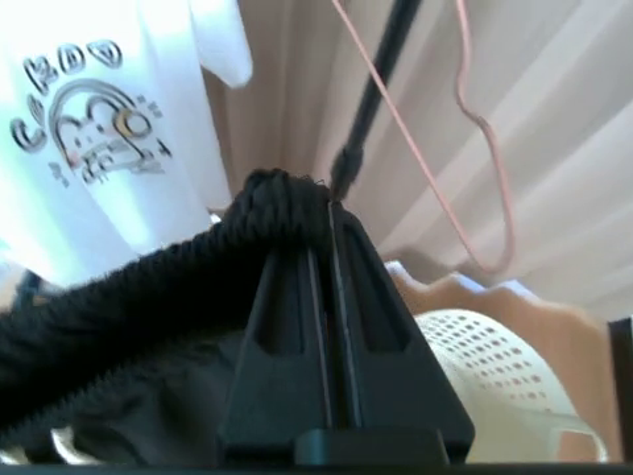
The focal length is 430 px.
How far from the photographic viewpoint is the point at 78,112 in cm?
51.5

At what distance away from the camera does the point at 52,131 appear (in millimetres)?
478

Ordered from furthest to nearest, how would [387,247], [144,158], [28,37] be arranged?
[387,247]
[144,158]
[28,37]

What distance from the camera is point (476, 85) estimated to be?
63.7cm

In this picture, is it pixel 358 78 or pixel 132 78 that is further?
pixel 358 78

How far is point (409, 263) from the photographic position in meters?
1.293

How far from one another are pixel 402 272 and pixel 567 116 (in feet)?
2.505

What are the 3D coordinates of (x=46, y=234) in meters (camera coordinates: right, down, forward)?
(-0.377, -0.005, 0.572)

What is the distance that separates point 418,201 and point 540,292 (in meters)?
0.671

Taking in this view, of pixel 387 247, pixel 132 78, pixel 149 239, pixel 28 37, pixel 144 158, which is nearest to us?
pixel 28 37

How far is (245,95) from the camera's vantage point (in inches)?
29.29

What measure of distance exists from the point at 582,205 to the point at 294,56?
60.4 cm

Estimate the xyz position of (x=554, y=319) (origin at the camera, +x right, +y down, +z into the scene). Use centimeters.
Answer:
(75.0, 26.1, 141.6)

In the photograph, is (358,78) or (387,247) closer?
(358,78)

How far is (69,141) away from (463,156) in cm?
62.3

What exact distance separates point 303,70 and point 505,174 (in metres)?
0.407

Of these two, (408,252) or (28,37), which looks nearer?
(28,37)

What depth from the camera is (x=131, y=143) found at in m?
0.600

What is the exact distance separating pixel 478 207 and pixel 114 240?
710 mm

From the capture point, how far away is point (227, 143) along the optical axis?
81.3cm

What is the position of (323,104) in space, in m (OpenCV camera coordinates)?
(0.011, -0.224, 0.729)

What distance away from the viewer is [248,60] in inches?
23.51

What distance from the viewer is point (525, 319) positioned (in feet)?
4.593
